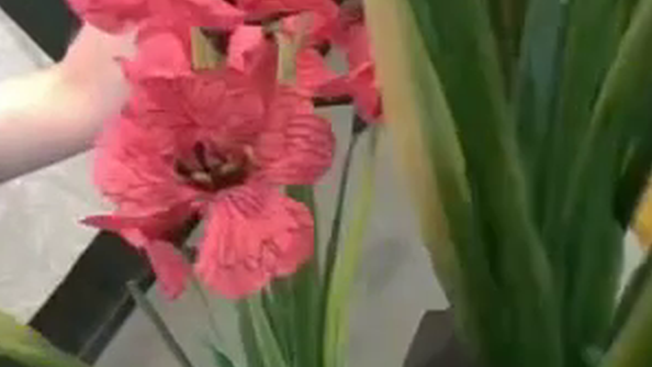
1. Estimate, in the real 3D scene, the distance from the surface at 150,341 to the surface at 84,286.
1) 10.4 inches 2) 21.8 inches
1) 10.4 inches
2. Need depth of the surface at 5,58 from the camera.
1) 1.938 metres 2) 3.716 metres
1) 1.938 metres
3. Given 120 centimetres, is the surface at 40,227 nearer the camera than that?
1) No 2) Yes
1) No
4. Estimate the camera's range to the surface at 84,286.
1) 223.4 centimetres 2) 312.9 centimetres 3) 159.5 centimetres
1) 223.4 centimetres
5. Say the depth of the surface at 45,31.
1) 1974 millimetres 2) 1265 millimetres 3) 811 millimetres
1) 1974 millimetres
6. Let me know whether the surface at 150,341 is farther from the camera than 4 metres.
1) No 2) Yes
1) No
